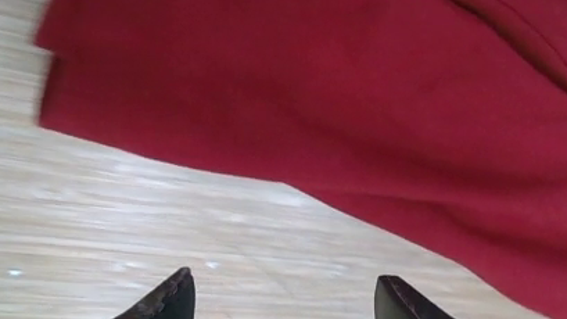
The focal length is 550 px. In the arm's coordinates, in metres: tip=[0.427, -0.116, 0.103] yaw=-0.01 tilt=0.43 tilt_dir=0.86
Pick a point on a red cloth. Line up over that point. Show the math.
Red cloth: at (488, 67)
Spot straight below the gripper: (236, 167)
Gap right in the image: about 0.106 m
Gap up in the image: about 0.030 m
Image right, in the arm's axes = (cos(yaw), sin(yaw)) = (cos(-0.01), sin(-0.01)) = (1.000, -0.010)
Image up, in the arm's axes = (-sin(yaw), cos(yaw)) = (0.010, 1.000)
Move = gap right * image right + gap up * image up = 0.106 * (1.000, -0.010) + 0.030 * (0.010, 1.000) = (0.106, 0.029) m
Goal = tip + move = (0.427, -0.116) + (0.106, 0.029) = (0.533, -0.087) m
Length of the move = sqrt(0.106^2 + 0.029^2) = 0.110 m
Already lined up (within 0.02 m)? 0.110 >= 0.02, so no
